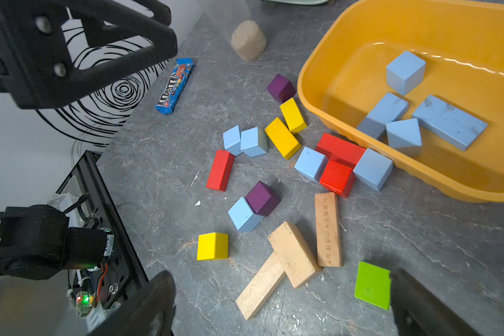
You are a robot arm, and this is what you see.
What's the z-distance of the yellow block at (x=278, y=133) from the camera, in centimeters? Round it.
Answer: 33cm
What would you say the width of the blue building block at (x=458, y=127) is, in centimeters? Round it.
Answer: 3cm
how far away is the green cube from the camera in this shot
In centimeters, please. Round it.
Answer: 20cm
